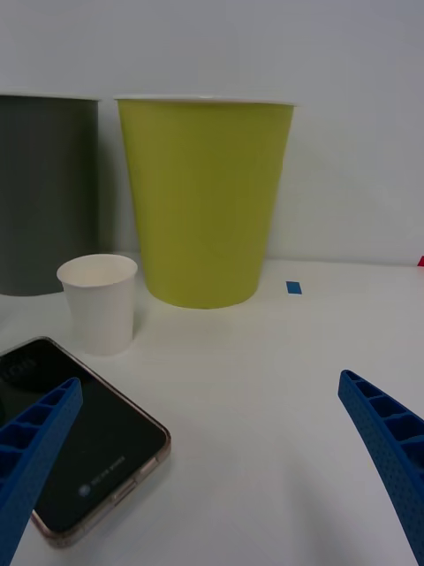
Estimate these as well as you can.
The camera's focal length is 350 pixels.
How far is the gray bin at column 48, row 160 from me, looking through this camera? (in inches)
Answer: approx. 14.8 in
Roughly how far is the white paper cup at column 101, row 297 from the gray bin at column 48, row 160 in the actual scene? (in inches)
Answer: approx. 7.3 in
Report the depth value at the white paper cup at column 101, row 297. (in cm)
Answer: approx. 30.0 cm
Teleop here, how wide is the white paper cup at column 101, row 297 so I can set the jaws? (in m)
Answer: approx. 0.059 m
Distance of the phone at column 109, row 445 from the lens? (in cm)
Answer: approx. 20.4 cm
